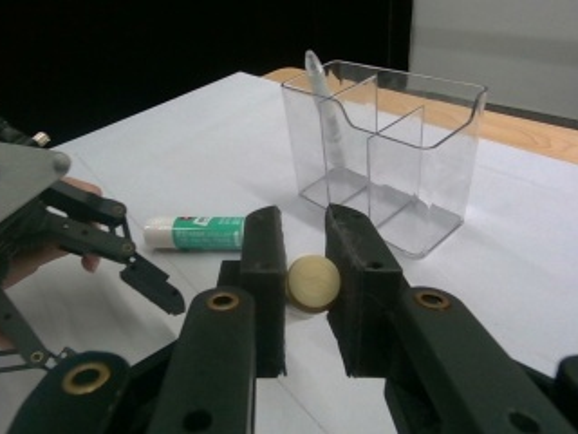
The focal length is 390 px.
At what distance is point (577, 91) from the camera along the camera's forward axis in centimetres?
143.6

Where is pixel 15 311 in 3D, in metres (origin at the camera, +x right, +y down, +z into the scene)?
(-0.129, 0.045, 0.177)

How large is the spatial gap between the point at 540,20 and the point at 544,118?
35.5 cm

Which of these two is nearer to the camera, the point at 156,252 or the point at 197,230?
the point at 197,230

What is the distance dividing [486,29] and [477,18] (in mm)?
55

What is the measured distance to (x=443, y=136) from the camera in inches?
10.89

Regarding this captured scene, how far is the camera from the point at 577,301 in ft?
0.761

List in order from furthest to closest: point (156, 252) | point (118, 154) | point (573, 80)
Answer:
point (573, 80)
point (118, 154)
point (156, 252)

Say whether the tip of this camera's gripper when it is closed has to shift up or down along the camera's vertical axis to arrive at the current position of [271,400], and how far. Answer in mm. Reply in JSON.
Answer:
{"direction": "down", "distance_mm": 90}

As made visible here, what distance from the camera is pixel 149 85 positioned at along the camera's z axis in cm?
107.5

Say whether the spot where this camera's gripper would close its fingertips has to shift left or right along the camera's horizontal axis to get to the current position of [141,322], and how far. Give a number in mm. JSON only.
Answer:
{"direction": "left", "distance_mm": 102}

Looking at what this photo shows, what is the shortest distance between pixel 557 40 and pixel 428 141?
1.497m

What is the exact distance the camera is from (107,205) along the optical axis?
0.216m

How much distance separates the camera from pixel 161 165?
43.2 cm

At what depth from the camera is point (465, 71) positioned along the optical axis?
1.688 metres

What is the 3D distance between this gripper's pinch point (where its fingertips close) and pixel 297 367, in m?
0.133

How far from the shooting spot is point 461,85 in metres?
0.249

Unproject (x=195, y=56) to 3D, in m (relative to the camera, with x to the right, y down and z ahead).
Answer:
(-0.276, -0.472, 1.142)

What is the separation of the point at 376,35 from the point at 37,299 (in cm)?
128.6

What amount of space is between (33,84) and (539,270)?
1.035 metres

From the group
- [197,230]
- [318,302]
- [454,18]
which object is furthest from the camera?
[454,18]

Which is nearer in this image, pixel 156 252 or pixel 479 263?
pixel 479 263

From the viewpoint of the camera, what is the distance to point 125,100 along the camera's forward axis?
41.12 inches

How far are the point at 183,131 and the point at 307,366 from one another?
1.204ft

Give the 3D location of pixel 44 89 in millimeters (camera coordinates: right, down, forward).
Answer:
(-582, -303, 897)

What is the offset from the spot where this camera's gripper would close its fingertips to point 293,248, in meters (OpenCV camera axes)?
(0.000, 0.018, 0.185)
